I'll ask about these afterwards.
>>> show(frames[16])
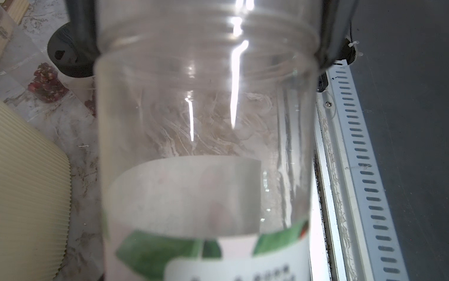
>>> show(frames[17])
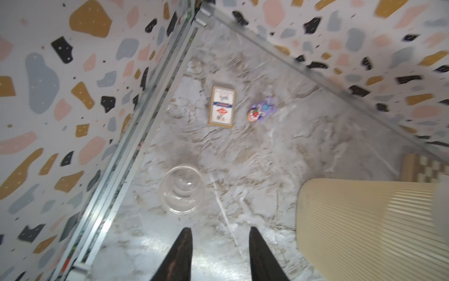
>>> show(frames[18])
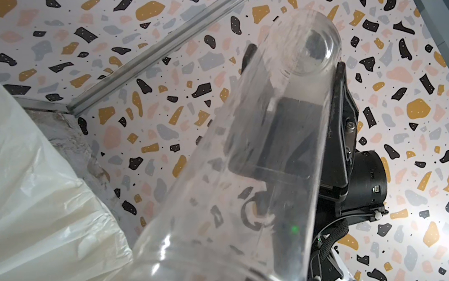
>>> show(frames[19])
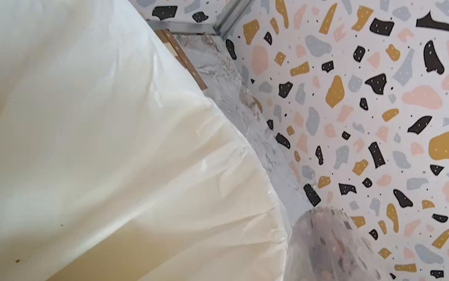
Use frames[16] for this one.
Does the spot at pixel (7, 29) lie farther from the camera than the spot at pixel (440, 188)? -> No
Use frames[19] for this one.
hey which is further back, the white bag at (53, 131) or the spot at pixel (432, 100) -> The spot at pixel (432, 100)
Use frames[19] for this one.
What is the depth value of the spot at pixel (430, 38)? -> 22.0 inches
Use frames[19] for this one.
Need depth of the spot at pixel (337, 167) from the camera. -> 28.1 inches
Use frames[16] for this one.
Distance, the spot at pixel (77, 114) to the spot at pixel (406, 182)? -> 20.2 inches
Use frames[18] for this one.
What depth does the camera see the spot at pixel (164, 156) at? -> 32.2 inches
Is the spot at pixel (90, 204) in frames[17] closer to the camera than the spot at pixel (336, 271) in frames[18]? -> No
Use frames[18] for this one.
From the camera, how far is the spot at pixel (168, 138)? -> 32.1 inches
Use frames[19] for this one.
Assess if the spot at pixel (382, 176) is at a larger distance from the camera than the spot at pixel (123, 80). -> Yes
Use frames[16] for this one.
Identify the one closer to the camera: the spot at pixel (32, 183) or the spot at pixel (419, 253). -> The spot at pixel (32, 183)
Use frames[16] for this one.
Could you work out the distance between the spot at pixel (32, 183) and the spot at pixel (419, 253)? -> 17.6 inches
